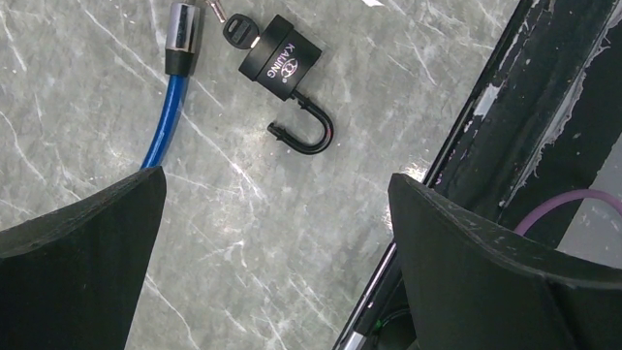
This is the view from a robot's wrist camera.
Q1. Hey, can you tell whether the black key is left or right of the gripper in this picture?
[A] right
[B] left
A1. B

Q2. Can you tell me whether moving the gripper 400 millimetres forward would bring its fingertips beyond the black key?
[A] Yes
[B] No
A2. A

Q3. In the wrist camera's frame, what's the left/right, up/down and forward/back translation from the black padlock seen at 281,58 to the black key seen at 241,31?
[A] right: 33 millimetres / down: 24 millimetres / forward: 8 millimetres
[B] right: 33 millimetres / up: 24 millimetres / forward: 8 millimetres
[C] left: 33 millimetres / up: 24 millimetres / forward: 8 millimetres
[D] left: 33 millimetres / down: 24 millimetres / forward: 8 millimetres
A3. C

